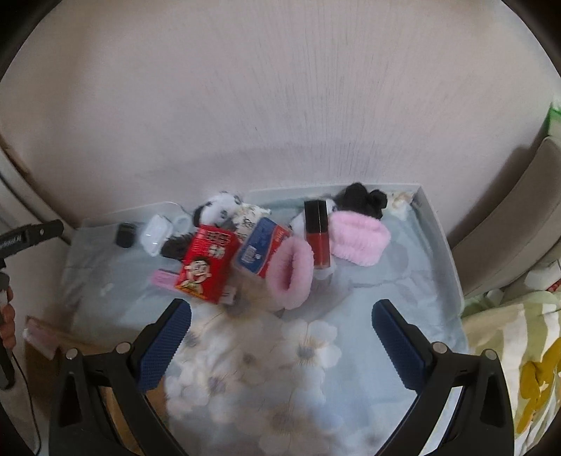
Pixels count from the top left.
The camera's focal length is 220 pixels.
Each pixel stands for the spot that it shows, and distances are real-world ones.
The distance of point column 145, row 89 from point column 185, row 123 is about 6.7 cm.
The actual distance between point column 222, row 363 and point column 123, row 91 is close to 33.5 cm.
When point column 222, row 363 and point column 229, row 189 are compared by distance to the camera, the closer is point column 222, row 363.
In this image, the depth of point column 145, row 89 is roughly 15.8 cm.
Point column 185, row 123 has a depth from the camera of 20.7 cm.
